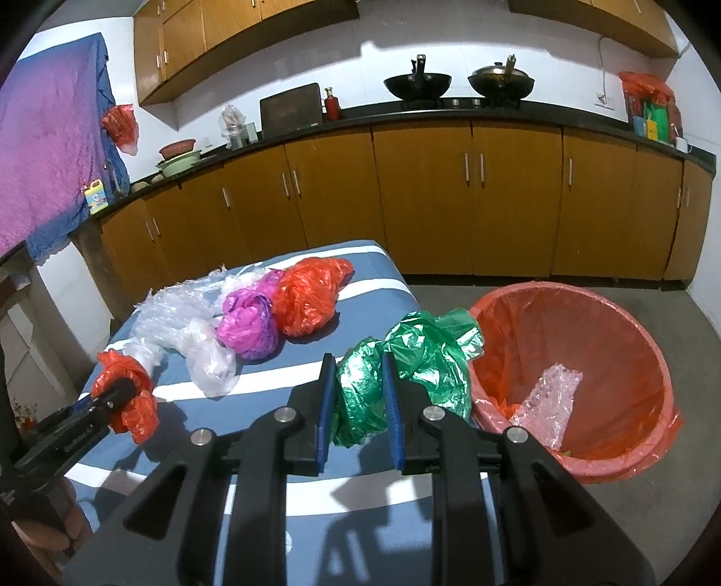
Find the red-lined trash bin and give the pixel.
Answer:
(631, 342)

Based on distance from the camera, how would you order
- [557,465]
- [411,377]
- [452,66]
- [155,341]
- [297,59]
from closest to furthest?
[557,465]
[411,377]
[155,341]
[452,66]
[297,59]

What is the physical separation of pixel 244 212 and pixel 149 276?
2.043 ft

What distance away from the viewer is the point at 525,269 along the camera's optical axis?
41.50 inches

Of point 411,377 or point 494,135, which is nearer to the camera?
point 411,377

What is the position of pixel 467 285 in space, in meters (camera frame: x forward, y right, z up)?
(1.191, 0.493, 0.041)

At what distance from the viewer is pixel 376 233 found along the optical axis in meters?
1.151

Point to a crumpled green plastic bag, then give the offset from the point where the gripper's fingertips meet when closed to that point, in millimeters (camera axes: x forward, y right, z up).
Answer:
(406,360), offset (-9, 20, 7)

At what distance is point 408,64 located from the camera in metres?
1.097

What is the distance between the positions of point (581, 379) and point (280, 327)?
413 millimetres

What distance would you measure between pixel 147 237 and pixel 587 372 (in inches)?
66.40

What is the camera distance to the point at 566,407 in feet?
0.887

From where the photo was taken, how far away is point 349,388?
0.113 metres

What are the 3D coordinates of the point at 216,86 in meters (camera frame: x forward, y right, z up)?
(1.374, -1.032, 1.496)

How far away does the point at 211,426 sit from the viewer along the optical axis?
0.217 meters

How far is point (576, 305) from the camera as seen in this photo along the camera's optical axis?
301 mm

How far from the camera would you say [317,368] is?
271 mm

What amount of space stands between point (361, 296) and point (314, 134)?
89.7 cm

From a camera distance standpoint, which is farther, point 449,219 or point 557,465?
point 449,219
